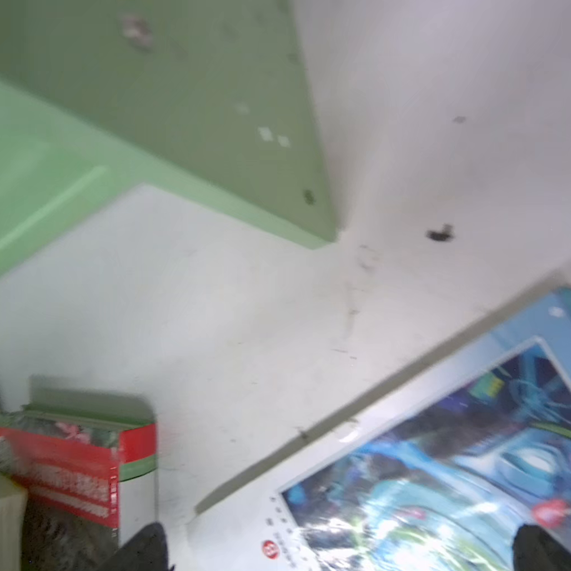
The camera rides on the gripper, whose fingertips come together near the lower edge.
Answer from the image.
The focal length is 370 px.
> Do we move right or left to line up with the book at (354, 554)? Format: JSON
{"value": "right"}
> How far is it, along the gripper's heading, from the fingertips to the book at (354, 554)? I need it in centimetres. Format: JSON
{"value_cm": 7.1}
